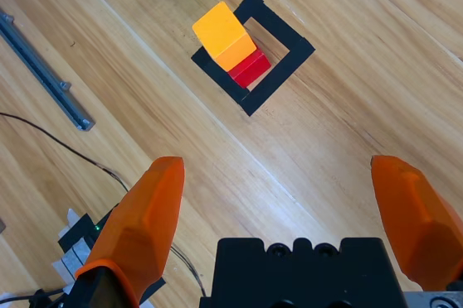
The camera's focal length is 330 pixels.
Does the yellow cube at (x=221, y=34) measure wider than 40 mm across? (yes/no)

yes

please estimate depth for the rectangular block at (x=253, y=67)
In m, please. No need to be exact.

0.33 m

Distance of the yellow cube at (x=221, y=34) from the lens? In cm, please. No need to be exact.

29 cm

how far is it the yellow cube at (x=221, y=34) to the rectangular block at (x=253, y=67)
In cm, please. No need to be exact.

6 cm

